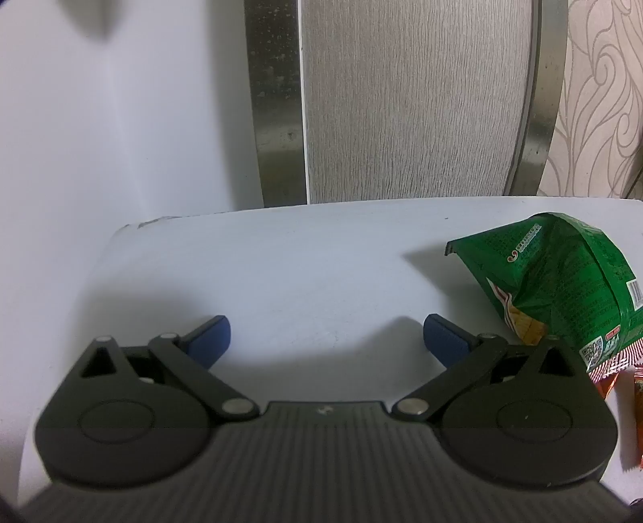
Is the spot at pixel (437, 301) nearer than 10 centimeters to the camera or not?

nope

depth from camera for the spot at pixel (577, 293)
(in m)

0.100 meters

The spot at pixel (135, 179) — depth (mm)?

338 millimeters

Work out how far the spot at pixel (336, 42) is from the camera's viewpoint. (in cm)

24.0 centimeters

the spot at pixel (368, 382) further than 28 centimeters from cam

nope

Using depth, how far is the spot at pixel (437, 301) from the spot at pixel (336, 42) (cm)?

25.0 centimeters

